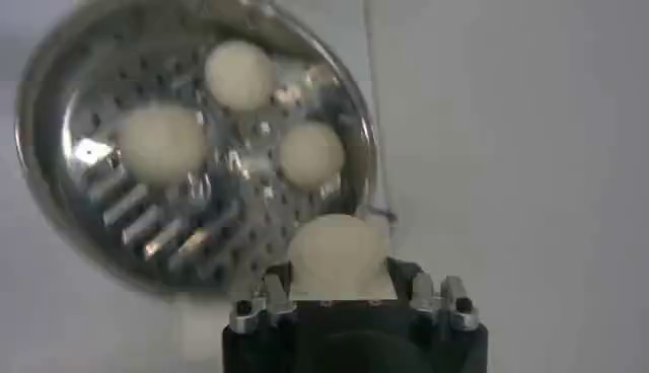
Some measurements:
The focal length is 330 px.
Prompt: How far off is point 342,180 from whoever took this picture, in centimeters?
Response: 37.2 cm or so.

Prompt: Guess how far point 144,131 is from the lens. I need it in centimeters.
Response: 28.4 cm or so.

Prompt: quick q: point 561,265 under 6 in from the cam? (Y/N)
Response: N

